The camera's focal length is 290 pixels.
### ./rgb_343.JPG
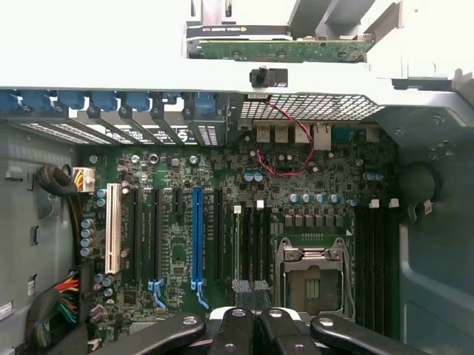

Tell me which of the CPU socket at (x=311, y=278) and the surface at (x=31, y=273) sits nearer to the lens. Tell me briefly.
The surface at (x=31, y=273), I think.
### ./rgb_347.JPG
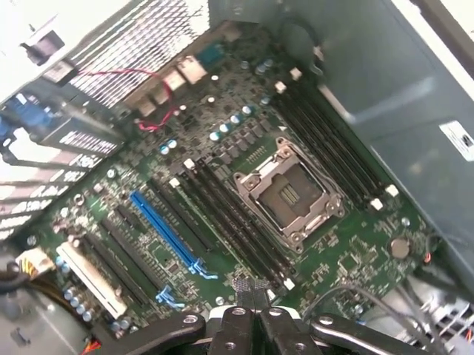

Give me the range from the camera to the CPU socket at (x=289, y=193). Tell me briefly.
Estimated at 11.6 in.
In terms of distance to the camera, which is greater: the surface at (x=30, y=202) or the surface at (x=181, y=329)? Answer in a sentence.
The surface at (x=30, y=202) is deeper.
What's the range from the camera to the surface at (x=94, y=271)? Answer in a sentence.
Its depth is about 11.1 in.
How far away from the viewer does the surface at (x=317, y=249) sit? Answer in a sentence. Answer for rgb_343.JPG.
It's 11.6 in away.
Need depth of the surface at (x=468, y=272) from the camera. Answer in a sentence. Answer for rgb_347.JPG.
I'd estimate 11.8 in.
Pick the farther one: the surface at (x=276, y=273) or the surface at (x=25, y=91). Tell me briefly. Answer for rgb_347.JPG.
Probably the surface at (x=276, y=273).
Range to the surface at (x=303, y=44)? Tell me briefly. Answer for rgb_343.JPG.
Close to 9.6 in.
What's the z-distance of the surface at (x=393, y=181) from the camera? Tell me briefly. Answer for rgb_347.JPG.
Estimated at 11.8 in.
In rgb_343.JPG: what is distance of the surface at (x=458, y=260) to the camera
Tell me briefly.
About 9.1 in from the camera.
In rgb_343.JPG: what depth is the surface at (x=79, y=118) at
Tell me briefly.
Roughly 7.8 in.
